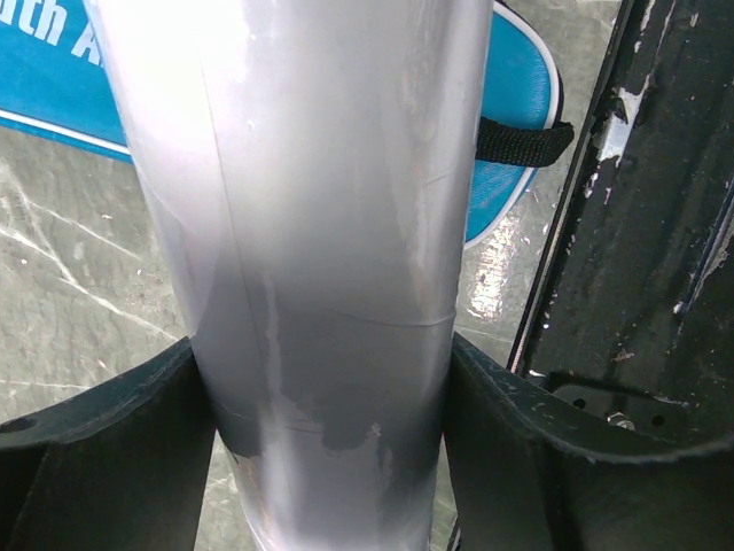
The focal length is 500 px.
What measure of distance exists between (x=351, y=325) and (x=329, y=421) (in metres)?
0.025

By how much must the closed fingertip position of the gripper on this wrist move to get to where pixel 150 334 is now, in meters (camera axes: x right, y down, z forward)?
(-0.099, 0.011, 0.097)

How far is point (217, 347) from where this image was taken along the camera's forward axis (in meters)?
0.090

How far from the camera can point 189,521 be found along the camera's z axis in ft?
0.364

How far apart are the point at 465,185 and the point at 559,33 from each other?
0.166m

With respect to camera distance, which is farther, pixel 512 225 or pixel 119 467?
pixel 512 225

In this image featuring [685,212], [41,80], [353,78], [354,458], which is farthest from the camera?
[685,212]

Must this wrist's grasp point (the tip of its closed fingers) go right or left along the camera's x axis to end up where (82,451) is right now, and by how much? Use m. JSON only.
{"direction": "left", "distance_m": 0.029}

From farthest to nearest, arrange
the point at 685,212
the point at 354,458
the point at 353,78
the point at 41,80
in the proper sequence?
the point at 685,212, the point at 41,80, the point at 354,458, the point at 353,78

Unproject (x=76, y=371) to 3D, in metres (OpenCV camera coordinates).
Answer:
(-0.152, 0.050, 0.252)

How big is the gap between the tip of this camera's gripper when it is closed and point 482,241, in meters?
0.109

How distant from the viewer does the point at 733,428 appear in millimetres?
248

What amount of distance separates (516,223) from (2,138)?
0.239 m

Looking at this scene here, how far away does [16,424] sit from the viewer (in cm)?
7.5

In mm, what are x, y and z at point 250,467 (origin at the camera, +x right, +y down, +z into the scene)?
(-27, 44, 112)

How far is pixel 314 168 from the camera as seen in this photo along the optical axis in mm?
67

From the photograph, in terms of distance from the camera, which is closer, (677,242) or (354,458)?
(354,458)

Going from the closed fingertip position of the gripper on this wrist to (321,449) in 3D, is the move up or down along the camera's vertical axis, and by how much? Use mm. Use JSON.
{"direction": "down", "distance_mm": 17}

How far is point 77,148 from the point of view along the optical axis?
21.1 centimetres

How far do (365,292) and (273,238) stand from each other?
0.056ft

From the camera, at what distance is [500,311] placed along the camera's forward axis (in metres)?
0.240

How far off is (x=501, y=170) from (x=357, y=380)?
0.453 feet

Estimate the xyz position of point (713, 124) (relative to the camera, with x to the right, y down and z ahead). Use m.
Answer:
(0.149, -0.065, 0.214)

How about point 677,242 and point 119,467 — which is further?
point 677,242

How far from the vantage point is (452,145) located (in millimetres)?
73

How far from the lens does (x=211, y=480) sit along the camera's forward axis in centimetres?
26.8

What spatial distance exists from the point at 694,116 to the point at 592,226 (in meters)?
0.061
